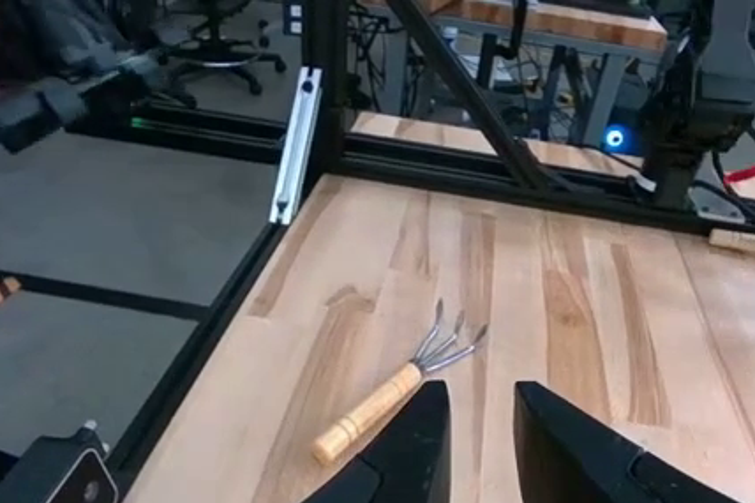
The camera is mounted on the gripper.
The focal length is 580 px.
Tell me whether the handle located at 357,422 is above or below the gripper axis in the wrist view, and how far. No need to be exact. Down: 0.12 meters
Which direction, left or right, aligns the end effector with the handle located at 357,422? Left
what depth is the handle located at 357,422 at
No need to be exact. 0.34 meters
